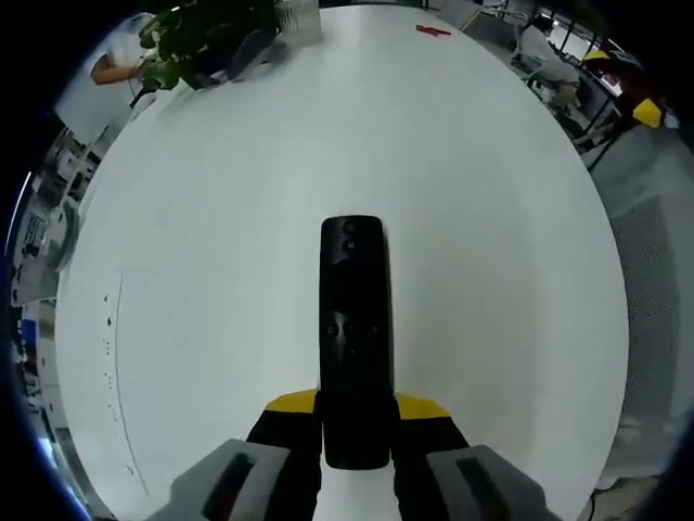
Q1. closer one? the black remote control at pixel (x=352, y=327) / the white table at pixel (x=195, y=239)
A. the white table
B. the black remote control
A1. B. the black remote control

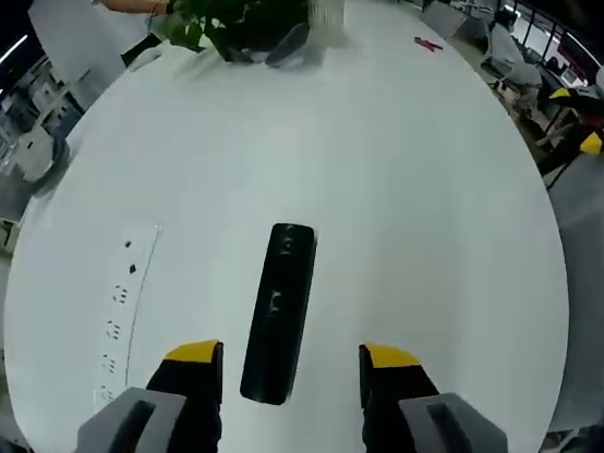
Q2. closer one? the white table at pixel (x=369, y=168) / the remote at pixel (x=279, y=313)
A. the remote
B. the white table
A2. A. the remote

